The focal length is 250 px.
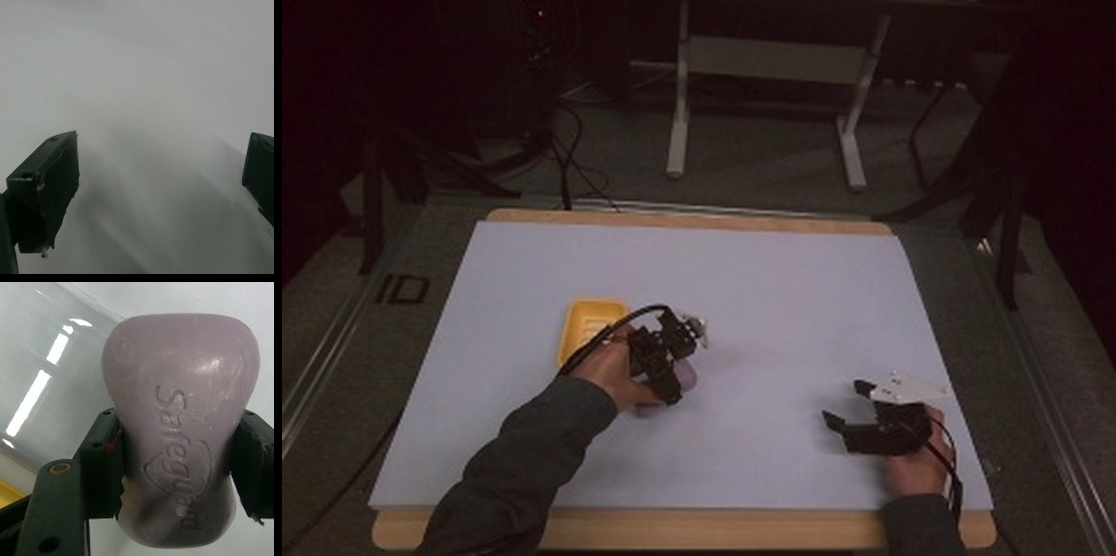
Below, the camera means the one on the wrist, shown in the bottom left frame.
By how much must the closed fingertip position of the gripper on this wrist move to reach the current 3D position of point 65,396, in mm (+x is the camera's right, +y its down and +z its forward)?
(-58, -20, 33)

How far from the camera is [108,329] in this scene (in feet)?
0.457

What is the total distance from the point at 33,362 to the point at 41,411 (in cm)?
2.8

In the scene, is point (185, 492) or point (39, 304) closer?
point (185, 492)

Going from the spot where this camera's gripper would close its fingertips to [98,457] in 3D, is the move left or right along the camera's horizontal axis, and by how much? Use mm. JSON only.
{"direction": "left", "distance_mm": 28}

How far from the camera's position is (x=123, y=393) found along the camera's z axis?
0.076 meters

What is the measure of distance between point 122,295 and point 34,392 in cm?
7.4

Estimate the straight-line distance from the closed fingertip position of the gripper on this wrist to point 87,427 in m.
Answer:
0.058

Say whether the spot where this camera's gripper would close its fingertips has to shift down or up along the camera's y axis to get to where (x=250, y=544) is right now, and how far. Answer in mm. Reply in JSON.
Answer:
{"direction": "down", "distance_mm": 72}

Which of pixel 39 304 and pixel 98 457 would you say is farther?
pixel 39 304

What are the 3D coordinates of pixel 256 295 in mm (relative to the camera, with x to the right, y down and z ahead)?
(66, -68, 131)

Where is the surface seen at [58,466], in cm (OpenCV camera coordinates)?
(-2.2, 1.3, 7.2)

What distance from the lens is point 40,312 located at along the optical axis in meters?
0.141

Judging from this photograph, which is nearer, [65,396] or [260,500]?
[260,500]

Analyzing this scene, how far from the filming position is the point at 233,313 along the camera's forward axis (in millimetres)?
134

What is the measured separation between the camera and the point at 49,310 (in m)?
0.140

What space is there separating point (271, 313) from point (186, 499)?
4.51 inches

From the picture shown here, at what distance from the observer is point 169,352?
6.9cm

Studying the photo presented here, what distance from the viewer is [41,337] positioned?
14.2 centimetres

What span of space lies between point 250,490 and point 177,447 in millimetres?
27

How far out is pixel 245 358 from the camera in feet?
0.232

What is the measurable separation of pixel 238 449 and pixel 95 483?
49 mm

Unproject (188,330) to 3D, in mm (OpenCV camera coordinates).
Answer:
(15, -26, 71)

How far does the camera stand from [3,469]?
138 mm

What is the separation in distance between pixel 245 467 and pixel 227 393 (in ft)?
0.087
